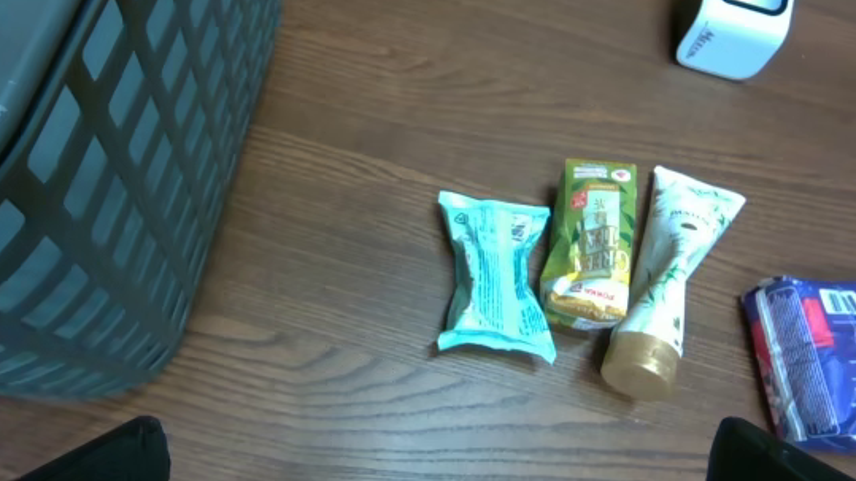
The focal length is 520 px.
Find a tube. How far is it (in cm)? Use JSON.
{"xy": [693, 208], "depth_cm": 41.1}
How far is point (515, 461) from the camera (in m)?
0.35
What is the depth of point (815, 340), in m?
0.37
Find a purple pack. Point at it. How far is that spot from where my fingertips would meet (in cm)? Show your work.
Where the fingertips would meet: pixel (424, 445), depth ≈ 9.5 cm
Purple pack: pixel (842, 332), depth ≈ 36.6 cm
Forward = object depth − fingertip depth = 36.6 − 9.5 = 27.1 cm
Right of the fingertips ≈ 29.8 cm
Down from the fingertips ≈ 1.6 cm
Straight-line distance = √(forward² + right² + down²) = √(27.1² + 29.8² + 1.6²) = 40.3 cm
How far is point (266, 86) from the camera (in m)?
0.45
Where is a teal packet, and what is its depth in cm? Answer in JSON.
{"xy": [496, 229], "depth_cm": 38.7}
